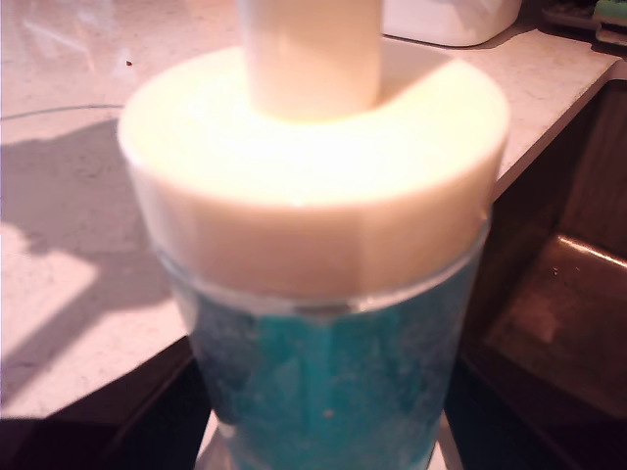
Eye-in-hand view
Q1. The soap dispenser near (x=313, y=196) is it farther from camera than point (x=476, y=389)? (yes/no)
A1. no

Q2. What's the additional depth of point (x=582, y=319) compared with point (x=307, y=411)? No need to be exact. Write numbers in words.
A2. thirty-seven centimetres

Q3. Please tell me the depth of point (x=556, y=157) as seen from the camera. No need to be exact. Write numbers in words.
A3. forty-two centimetres

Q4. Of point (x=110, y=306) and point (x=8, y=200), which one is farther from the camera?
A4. point (x=8, y=200)

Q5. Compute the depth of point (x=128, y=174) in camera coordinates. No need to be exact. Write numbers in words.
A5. twenty-seven centimetres

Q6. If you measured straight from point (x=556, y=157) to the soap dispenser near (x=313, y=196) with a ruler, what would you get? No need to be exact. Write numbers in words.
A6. forty-three centimetres

